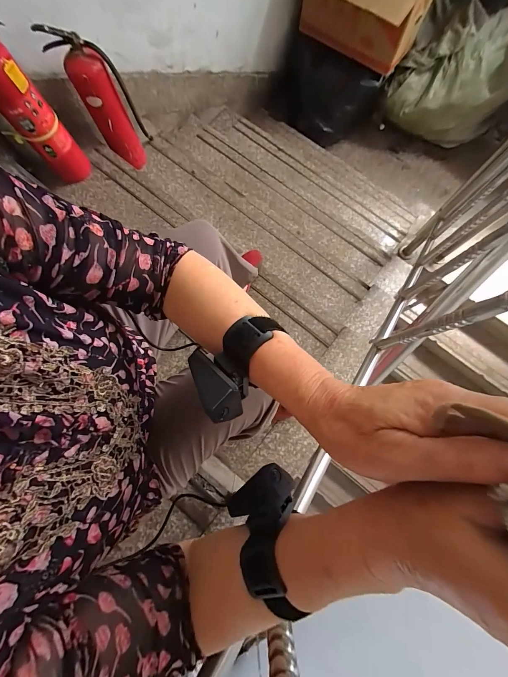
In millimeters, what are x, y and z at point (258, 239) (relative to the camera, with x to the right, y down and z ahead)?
(18, -423, 1202)

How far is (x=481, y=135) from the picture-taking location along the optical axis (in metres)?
1.88

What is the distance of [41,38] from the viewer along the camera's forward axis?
799 mm

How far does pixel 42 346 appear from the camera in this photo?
0.22 m

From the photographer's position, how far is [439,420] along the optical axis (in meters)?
0.14

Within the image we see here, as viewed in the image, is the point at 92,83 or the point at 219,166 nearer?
the point at 92,83

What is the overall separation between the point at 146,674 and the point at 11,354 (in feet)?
0.83

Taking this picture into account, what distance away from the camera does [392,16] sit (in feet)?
4.53

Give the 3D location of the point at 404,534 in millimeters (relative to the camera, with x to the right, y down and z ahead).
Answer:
(79, 104, 148)

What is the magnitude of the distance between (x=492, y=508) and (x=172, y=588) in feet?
0.83

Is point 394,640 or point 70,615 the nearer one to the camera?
point 70,615

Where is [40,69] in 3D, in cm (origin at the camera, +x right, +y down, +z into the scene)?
(-66.2, -83.3, 86.2)

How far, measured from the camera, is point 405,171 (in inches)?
79.96

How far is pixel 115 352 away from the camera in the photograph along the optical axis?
0.29 m

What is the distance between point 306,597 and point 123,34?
149.1cm

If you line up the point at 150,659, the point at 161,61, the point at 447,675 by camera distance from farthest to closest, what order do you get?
the point at 161,61, the point at 447,675, the point at 150,659

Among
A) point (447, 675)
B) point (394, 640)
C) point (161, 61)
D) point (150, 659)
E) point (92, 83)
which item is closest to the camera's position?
point (150, 659)

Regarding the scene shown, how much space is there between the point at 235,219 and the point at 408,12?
1369mm

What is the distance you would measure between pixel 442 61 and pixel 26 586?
8.823ft

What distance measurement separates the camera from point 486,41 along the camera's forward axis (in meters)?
1.70

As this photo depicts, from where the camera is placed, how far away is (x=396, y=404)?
15.5 cm

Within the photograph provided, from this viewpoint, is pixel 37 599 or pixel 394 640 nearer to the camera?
pixel 37 599

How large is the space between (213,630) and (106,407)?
0.21 m
